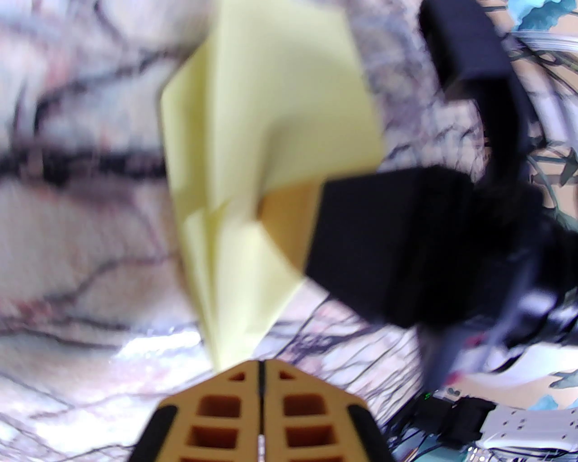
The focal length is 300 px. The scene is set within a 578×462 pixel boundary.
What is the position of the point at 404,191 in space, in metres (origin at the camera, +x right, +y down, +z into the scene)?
(0.045, -0.010, 0.088)

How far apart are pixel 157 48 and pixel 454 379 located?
158mm

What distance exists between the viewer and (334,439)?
0.166ft

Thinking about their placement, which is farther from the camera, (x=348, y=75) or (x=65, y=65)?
(x=348, y=75)

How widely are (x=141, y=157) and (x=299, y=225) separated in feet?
0.205

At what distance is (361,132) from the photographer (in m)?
0.180

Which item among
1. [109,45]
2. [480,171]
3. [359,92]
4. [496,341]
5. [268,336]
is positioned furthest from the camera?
[480,171]

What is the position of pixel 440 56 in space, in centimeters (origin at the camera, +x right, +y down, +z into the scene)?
(7.6, -7.1, 9.6)

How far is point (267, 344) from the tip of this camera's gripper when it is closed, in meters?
0.060

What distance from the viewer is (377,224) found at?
0.092 m

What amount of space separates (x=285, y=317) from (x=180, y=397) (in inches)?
3.80

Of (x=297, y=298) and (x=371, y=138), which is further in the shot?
(x=371, y=138)

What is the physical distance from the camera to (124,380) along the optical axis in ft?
0.332

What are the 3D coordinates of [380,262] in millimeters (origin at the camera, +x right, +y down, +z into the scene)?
(38, 13, 92)

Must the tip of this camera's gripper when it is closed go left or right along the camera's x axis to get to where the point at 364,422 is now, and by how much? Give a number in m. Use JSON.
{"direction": "right", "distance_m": 0.028}

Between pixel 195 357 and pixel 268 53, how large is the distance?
0.479 ft

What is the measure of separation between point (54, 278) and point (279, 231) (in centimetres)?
8.8

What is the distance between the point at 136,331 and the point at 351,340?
0.155 meters

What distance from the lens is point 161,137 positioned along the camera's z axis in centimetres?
10.5

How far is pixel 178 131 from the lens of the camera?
108mm

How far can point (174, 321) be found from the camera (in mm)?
115

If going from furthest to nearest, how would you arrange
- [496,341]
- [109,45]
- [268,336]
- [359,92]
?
[359,92], [268,336], [109,45], [496,341]

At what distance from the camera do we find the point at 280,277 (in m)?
0.147

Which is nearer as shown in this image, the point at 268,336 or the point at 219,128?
the point at 219,128

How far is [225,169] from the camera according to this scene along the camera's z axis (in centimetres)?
12.2

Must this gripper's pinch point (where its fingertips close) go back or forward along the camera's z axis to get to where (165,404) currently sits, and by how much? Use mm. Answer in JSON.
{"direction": "back", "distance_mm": 31}

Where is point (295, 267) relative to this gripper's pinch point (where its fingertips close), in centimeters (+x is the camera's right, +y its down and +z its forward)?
(1.7, -2.9, 1.6)
